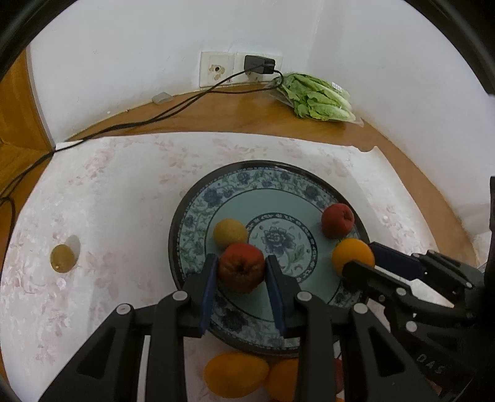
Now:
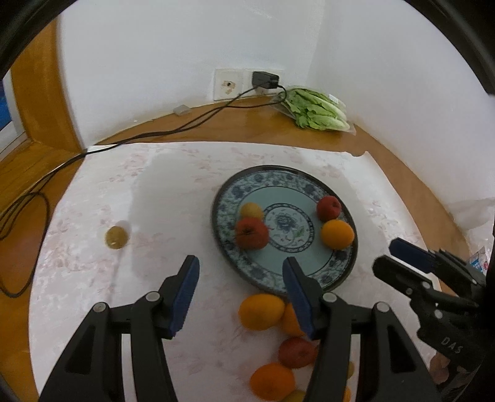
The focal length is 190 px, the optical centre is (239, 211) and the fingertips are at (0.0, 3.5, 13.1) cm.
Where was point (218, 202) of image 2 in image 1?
[184, 213]
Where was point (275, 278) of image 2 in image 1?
[259, 325]
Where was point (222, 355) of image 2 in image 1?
out of view
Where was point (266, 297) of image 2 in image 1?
[244, 358]
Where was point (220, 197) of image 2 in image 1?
[188, 205]
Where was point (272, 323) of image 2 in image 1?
[252, 388]
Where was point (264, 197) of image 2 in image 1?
[249, 205]
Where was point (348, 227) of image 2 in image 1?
[366, 249]
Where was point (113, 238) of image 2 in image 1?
[57, 261]
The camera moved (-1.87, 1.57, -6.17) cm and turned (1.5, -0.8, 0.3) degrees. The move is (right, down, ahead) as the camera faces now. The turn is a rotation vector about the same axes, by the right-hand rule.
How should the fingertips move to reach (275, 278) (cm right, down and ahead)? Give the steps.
Same point in image 1: (259, 325)
Lens distortion: too large to triangulate
Depth by eye ≈ 17.0 cm
Right of the camera ≈ 3.4 cm
Down from the camera ≈ 6.3 cm
Offset = (right, down, depth) − fingertips = (3.4, 6.3, 17.0) − (0.0, 3.5, 13.1) = (3.4, 2.8, 3.9) cm
Would the fingertips close on that exact spot? no
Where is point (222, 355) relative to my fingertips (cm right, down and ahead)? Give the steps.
Same point in image 1: out of view, so can't triangulate
Depth by eye ≈ 12.6 cm
Right of the camera ≈ -1.4 cm
Down from the camera ≈ 12.2 cm
Offset = (right, down, depth) − fingertips = (-1.4, 12.2, 12.6) − (0.0, 3.5, 13.1) = (-1.4, 8.7, -0.5) cm
Would the fingertips close on that exact spot? no
